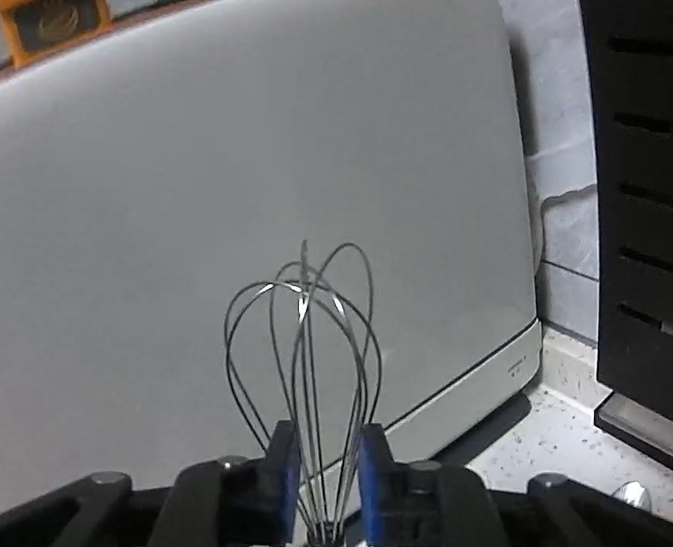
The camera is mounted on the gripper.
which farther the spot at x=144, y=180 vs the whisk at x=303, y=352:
whisk at x=303, y=352
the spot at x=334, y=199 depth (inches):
8.6
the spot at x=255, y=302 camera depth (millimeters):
211
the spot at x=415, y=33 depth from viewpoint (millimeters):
212
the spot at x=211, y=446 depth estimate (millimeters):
221
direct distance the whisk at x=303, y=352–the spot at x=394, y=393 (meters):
0.062
